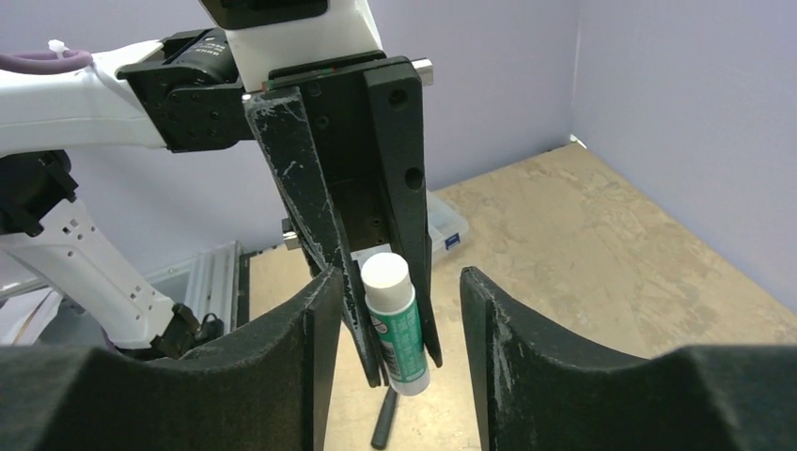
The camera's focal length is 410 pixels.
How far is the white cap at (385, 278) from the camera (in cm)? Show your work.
Actual span ~ 2.2 cm
Edge pixels: (379, 253), (394, 311)
Span in pixels = sqrt((394 - 379)**2 + (311 - 253)**2) = 60 px
Depth = focal length * actual span / span in pixels = 410 * 2.2 / 60 = 15.0 cm
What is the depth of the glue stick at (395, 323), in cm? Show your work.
Actual span ~ 1.8 cm
Edge pixels: (375, 328), (419, 319)
Span in pixels = sqrt((419 - 375)**2 + (328 - 319)**2) = 45 px
Depth = focal length * actual span / span in pixels = 410 * 1.8 / 45 = 16.4 cm
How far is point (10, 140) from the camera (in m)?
0.29
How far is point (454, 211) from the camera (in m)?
0.70
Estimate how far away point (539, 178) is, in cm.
78.4
